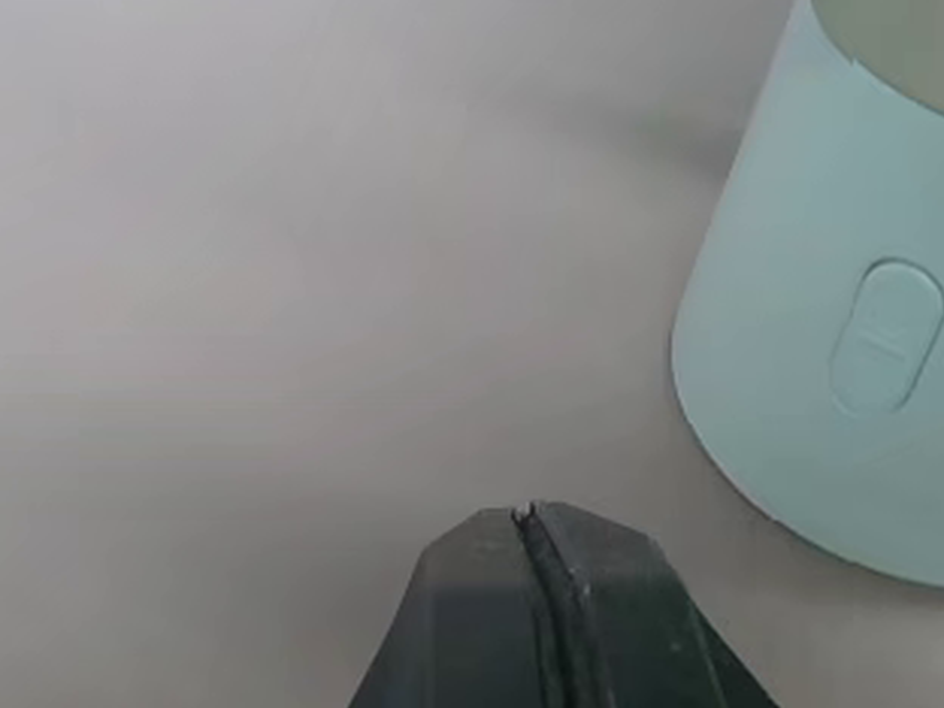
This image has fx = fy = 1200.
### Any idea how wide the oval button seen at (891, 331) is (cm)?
About 1.0 centimeters.

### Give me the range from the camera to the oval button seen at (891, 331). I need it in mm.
About 139 millimeters.

